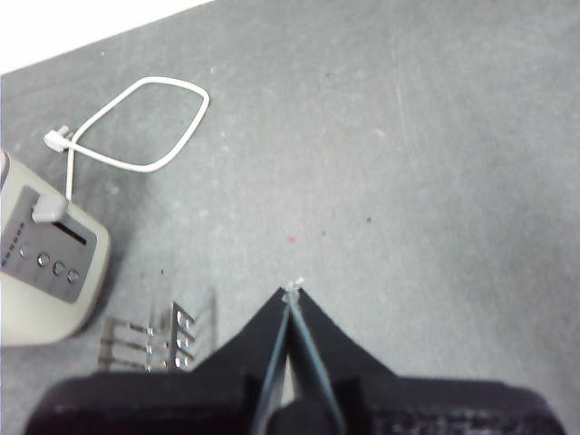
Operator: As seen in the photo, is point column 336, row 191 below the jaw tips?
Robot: no
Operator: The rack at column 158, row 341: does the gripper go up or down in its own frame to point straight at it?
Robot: down
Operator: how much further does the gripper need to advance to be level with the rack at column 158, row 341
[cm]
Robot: 24.4
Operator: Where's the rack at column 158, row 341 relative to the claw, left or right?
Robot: left
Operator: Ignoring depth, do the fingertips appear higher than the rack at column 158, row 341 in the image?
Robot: yes
